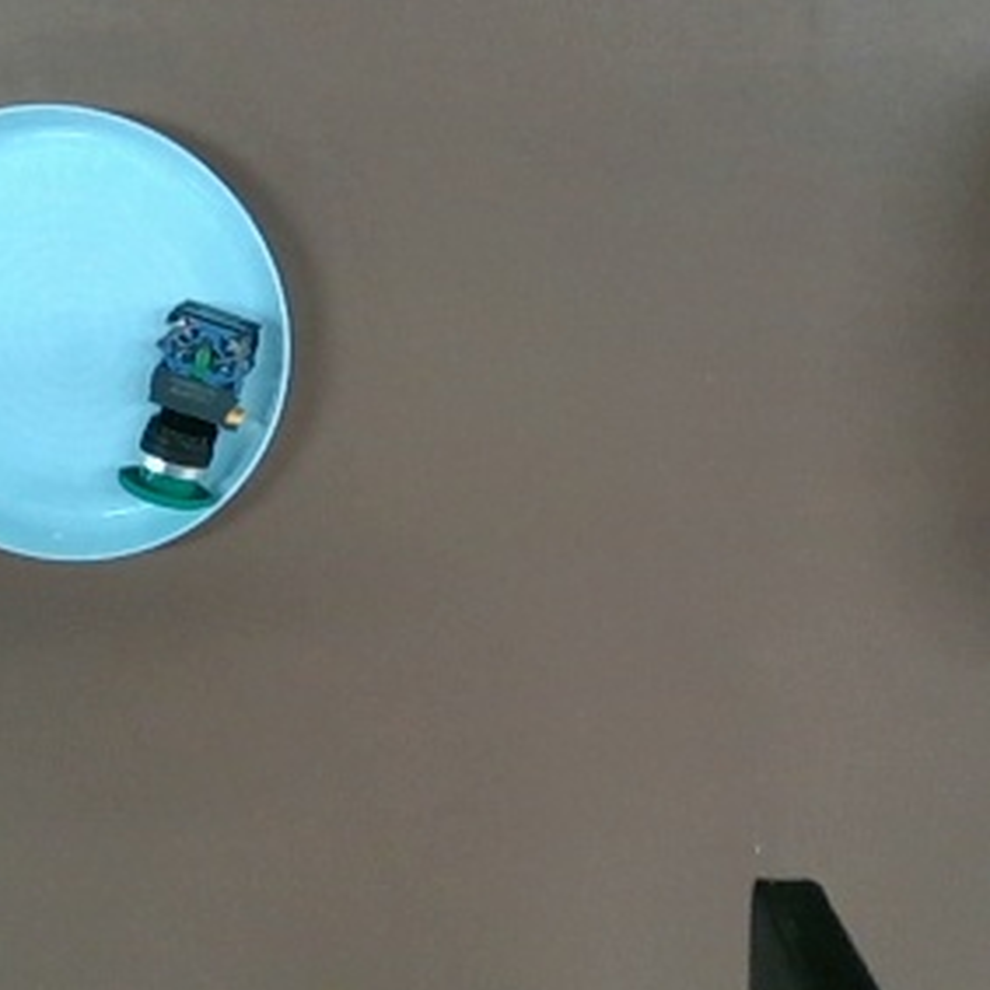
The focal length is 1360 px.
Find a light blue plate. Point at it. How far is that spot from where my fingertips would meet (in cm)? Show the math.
Where the fingertips would meet: pixel (360, 908), depth: about 16.4 cm
Light blue plate: pixel (19, 260), depth: about 54.7 cm
Forward = object depth - fingertip depth = 54.7 - 16.4 = 38.3 cm
Right of the fingertips: about -16.2 cm
Down from the fingertips: about -11.7 cm
Total distance = sqrt(forward^2 + right^2 + down^2) = sqrt(38.3^2 + (-16.2)^2 + (-11.7)^2) = 43.2 cm
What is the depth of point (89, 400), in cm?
55.8
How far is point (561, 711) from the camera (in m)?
0.583
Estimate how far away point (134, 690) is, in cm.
58.8
